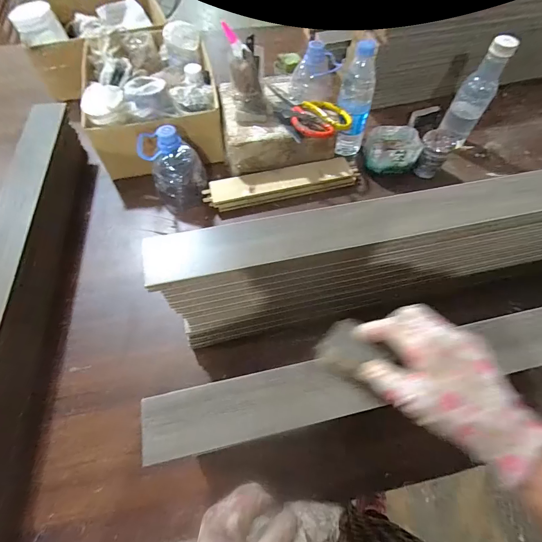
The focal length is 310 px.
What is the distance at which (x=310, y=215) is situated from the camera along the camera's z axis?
0.389 meters

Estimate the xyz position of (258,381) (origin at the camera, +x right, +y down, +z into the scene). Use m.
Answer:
(-0.013, 0.119, 0.338)

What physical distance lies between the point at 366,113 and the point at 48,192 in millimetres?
600

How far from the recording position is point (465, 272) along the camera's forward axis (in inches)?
18.90

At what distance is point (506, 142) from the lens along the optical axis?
770 mm

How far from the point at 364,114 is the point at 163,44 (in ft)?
1.551

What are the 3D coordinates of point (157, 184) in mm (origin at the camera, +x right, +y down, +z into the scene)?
(-214, -164, 592)

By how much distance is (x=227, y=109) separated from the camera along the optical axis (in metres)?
0.631

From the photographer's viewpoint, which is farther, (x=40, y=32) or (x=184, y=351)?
(x=40, y=32)

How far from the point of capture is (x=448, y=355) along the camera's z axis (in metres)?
0.249

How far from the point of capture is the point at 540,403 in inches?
18.31

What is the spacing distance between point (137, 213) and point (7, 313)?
280mm

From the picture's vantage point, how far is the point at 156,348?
48.6cm

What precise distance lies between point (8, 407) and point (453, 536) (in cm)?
127.8

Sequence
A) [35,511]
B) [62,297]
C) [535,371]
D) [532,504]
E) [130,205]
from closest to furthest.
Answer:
[532,504]
[35,511]
[535,371]
[62,297]
[130,205]

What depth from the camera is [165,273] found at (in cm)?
33.7

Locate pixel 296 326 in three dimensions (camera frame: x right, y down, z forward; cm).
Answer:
(3.9, 8.4, 47.7)

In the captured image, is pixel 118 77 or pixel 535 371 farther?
pixel 118 77

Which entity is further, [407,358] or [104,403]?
[104,403]

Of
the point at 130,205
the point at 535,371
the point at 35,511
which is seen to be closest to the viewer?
the point at 35,511

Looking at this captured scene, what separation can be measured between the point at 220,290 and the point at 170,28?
24.45 inches

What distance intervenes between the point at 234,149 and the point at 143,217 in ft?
0.720

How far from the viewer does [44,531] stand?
379 millimetres
